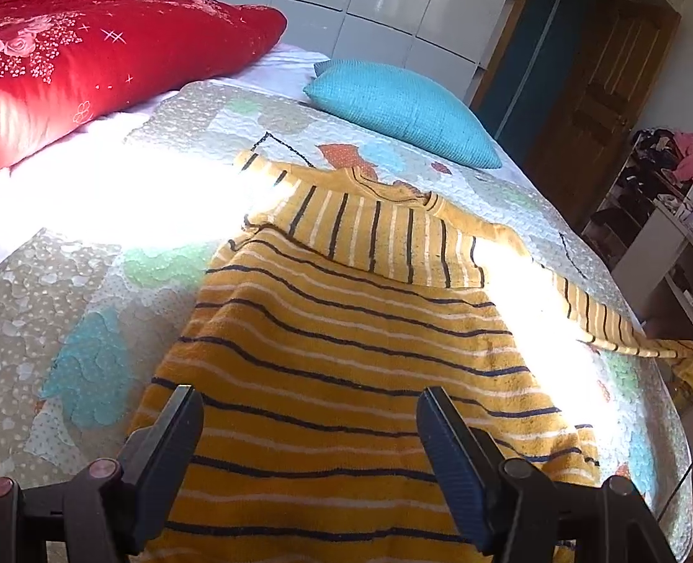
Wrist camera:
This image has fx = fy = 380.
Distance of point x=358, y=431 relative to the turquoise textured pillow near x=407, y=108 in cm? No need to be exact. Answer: About 64 centimeters.
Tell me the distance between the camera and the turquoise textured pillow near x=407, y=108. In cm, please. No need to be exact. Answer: Close to 69 centimeters.
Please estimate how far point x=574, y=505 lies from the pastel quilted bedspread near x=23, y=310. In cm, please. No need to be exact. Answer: approx 32 centimeters
